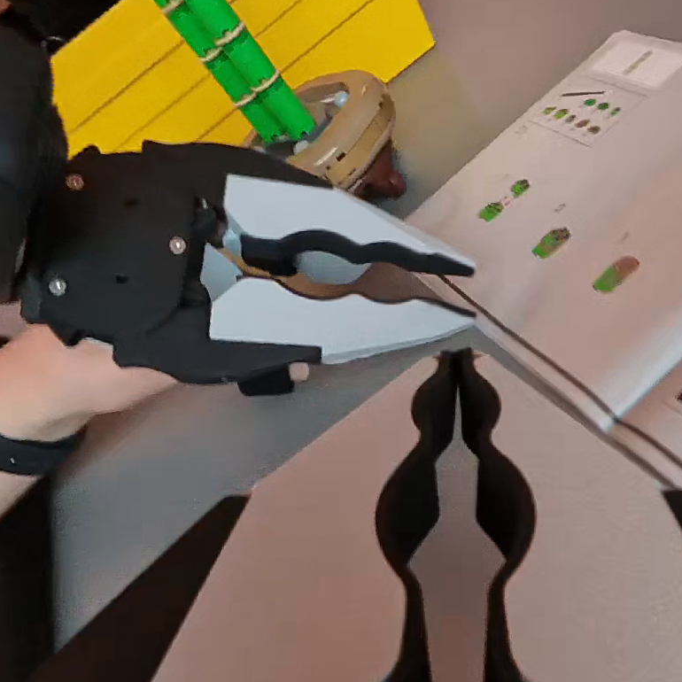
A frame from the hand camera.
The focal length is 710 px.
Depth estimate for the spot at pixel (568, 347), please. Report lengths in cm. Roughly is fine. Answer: I'd estimate 27 cm.
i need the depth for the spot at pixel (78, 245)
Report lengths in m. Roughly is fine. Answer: About 0.28 m from the camera.
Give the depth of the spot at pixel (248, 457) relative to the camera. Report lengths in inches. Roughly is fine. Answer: The camera is 13 in from the spot at pixel (248, 457).
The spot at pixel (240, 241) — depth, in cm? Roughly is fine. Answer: Somewhere near 29 cm.
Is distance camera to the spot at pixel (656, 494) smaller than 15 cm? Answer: yep
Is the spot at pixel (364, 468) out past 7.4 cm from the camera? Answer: yep
